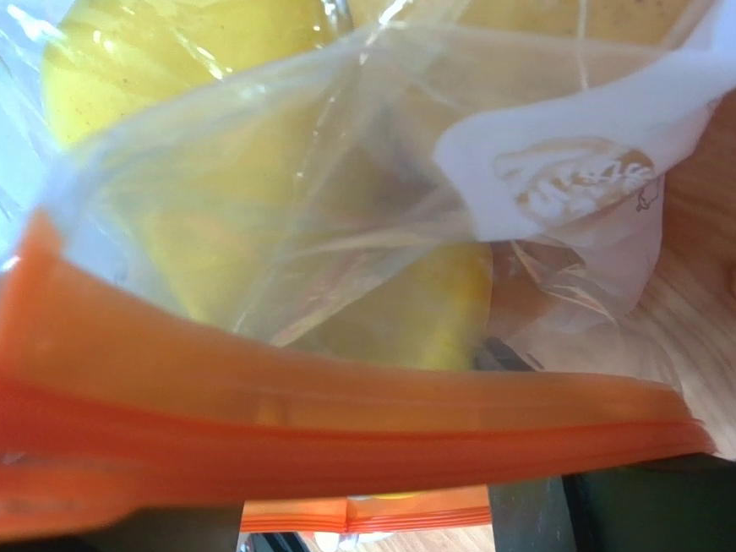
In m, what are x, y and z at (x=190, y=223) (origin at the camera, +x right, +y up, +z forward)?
(-0.049, 0.015, 0.151)

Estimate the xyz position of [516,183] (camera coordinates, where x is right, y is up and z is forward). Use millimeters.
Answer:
(36, 23, 134)

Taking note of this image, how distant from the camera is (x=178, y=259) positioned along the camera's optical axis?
14.8cm

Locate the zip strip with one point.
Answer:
[276, 423]

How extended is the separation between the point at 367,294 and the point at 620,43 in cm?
8.2

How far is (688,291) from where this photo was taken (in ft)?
0.432

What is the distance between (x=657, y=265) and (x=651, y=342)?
0.022 m

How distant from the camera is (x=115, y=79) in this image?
0.179 m

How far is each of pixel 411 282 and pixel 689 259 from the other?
0.219 ft

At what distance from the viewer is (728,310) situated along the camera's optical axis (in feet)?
0.412

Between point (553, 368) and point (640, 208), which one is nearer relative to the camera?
point (640, 208)

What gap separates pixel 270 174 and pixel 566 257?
8.4 centimetres

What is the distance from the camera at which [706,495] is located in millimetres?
32

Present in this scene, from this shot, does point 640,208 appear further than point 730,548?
Yes

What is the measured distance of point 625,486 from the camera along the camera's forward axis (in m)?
0.032

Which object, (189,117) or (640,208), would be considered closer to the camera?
(640,208)

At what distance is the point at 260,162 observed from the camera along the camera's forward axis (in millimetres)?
153

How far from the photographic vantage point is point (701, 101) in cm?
11.5
